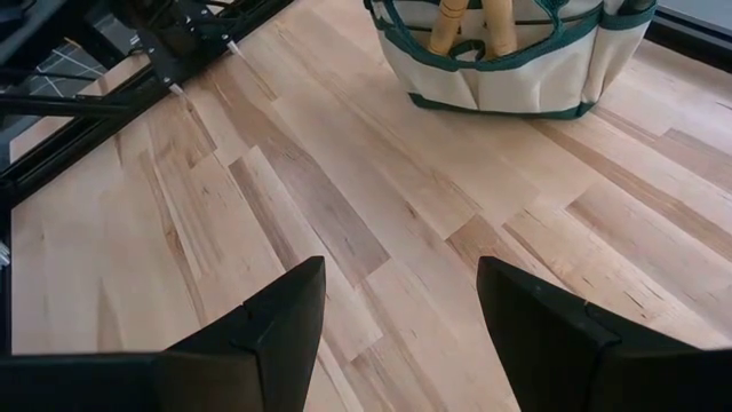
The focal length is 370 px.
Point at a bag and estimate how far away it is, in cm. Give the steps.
Position in the image: (542, 81)
Edges: (387, 59), (628, 59)
Size in pixels = 628 - 387 = 241 px
Real size ~ 18.9 cm
Depth = focal length * real size / size in pixels = 370 * 18.9 / 241 = 29.0 cm
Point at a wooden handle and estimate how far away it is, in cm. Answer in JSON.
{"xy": [446, 21], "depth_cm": 25.6}
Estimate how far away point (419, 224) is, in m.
0.34
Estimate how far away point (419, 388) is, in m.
0.27
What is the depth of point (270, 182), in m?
0.42
